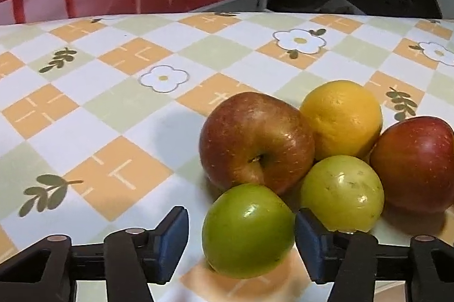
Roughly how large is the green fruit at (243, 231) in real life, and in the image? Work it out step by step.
Actual size ≈ 4.1 cm
Endpoints: (214, 202), (277, 265)
Apparent size = sqrt((277 - 214)^2 + (265 - 202)^2) = 89 px
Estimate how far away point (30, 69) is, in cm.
31.2
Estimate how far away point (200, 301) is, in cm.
16.9
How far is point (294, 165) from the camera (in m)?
0.19
